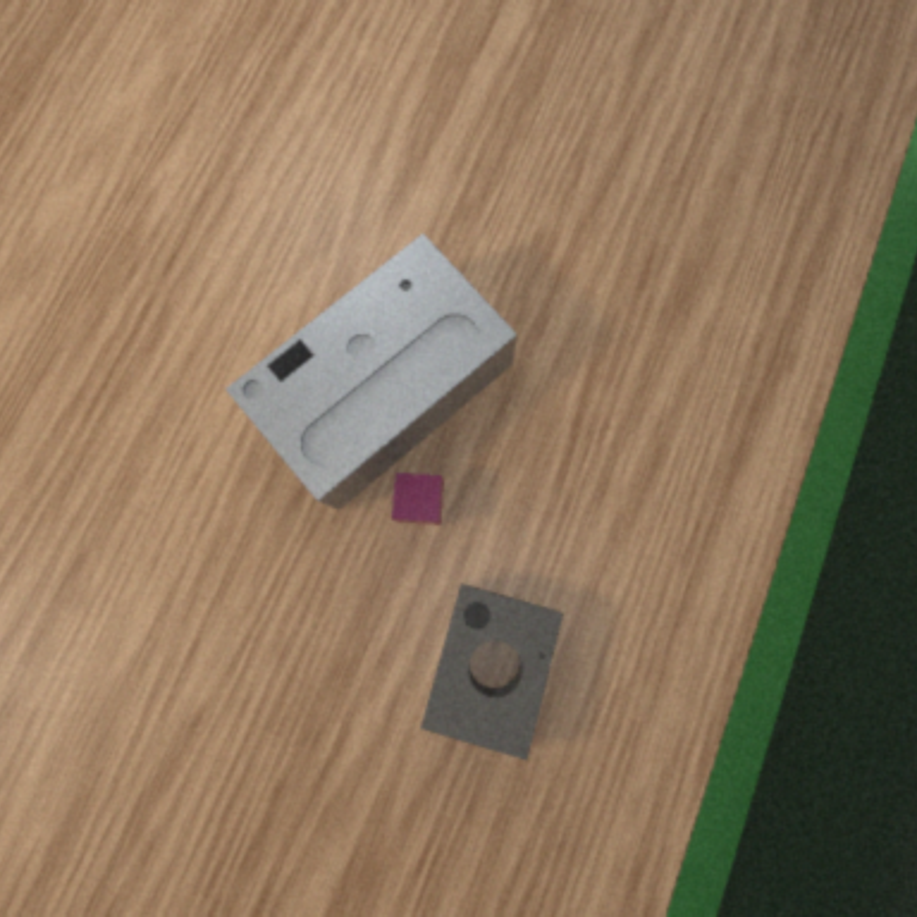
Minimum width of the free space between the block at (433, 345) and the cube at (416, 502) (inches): 0.5 inches
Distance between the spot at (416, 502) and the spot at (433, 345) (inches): 4.4 inches
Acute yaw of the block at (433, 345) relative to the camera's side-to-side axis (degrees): 41°
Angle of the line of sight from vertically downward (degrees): 10°
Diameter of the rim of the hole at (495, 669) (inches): 1.4 inches
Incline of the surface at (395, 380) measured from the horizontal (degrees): 1°
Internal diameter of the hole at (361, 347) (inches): 0.8 inches
